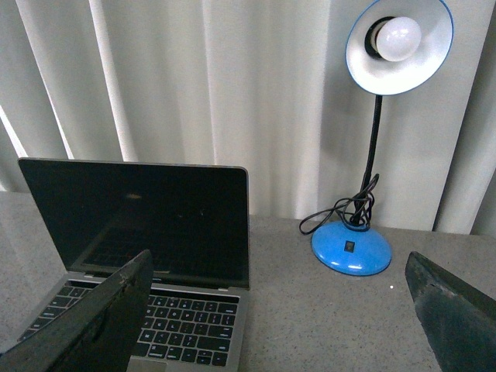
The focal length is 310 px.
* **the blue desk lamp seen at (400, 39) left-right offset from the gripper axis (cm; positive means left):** -16.6
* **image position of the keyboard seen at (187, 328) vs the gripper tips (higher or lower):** lower
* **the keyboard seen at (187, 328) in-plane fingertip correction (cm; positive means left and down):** [9.0, 29.4]
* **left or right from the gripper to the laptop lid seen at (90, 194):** left
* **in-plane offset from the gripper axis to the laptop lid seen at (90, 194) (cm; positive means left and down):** [21.3, 13.4]
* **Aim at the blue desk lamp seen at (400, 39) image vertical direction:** up
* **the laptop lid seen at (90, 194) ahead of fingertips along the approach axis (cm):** 26.4
